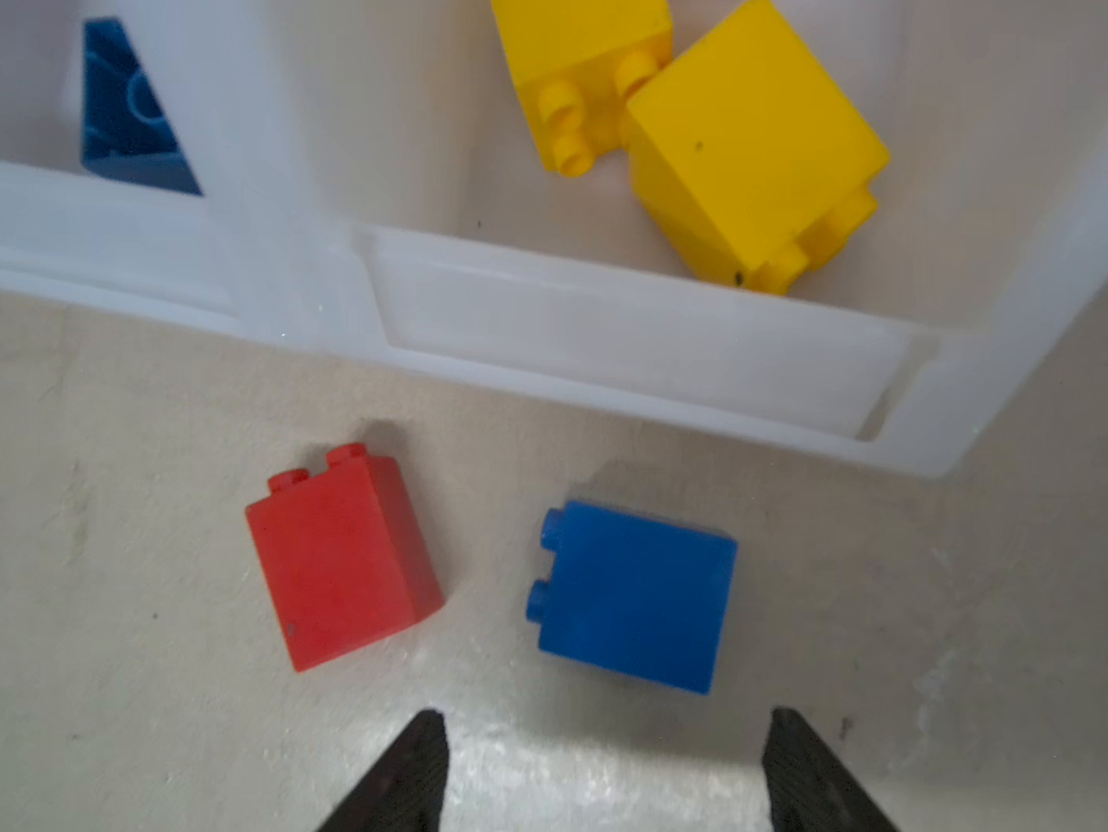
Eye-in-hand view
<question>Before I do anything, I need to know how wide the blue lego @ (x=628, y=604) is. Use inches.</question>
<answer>1.5 inches</answer>
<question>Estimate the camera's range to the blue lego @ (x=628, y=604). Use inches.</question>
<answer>4.5 inches</answer>
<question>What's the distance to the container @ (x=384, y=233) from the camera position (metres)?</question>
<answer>0.089 metres</answer>
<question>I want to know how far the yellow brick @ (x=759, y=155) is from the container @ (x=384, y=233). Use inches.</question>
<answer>2.7 inches</answer>
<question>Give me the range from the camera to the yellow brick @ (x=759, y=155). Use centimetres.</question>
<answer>9.6 centimetres</answer>
